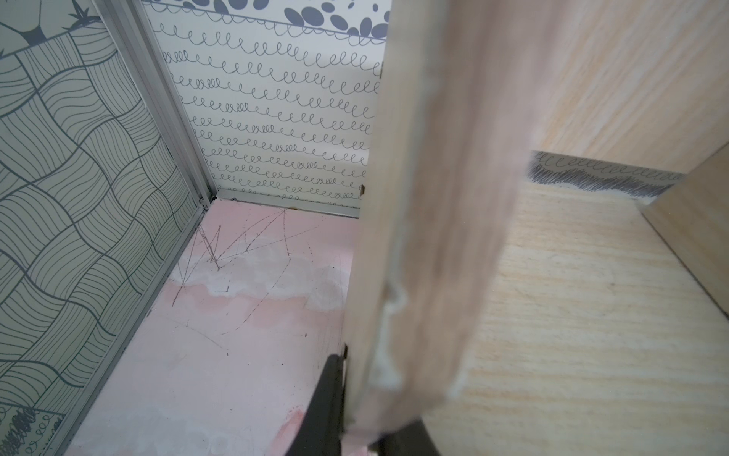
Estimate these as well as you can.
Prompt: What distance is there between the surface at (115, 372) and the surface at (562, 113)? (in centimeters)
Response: 47.8

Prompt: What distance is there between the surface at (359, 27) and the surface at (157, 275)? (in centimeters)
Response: 43.2

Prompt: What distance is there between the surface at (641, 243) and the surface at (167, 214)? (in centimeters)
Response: 56.6

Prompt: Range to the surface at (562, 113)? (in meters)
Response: 0.134

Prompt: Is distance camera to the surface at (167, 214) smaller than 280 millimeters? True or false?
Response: false

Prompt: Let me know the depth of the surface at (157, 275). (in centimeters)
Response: 38.8

